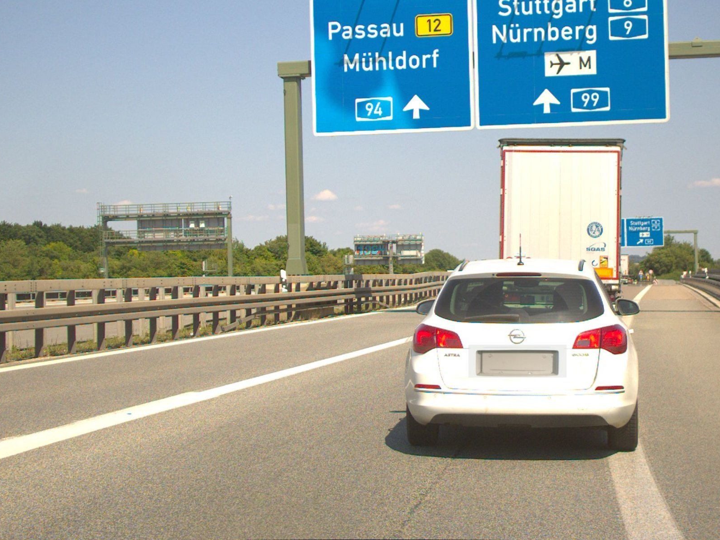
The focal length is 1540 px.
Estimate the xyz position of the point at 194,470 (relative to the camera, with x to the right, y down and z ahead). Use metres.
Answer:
(-1.16, 1.39, 10.76)

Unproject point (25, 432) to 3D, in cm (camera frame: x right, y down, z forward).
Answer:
(-281, 136, 1298)

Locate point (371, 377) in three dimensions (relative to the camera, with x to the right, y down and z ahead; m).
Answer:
(0.15, 1.35, 19.43)

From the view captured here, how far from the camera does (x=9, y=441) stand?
12.3m

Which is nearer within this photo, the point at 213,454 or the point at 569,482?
the point at 569,482

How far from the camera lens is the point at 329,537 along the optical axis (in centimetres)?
830

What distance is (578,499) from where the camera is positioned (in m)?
10.2

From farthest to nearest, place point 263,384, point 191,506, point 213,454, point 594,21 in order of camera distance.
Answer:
1. point 594,21
2. point 263,384
3. point 213,454
4. point 191,506

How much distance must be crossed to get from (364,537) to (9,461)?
12.4 feet

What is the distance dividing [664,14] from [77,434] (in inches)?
1260

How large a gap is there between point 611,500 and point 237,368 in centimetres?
1158

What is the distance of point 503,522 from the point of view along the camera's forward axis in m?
8.95

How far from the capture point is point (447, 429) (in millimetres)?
10631

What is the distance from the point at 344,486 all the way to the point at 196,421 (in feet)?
13.4

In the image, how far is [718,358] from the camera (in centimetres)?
2306

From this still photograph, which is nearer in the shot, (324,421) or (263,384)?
(324,421)

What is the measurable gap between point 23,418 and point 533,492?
588cm

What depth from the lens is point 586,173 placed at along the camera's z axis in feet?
106

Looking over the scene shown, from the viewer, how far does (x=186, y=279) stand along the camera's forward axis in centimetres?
3044

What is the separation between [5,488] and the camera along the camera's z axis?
986cm

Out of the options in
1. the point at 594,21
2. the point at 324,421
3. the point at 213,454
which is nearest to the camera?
the point at 213,454

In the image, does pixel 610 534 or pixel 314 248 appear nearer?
pixel 610 534

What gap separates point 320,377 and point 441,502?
9842 millimetres
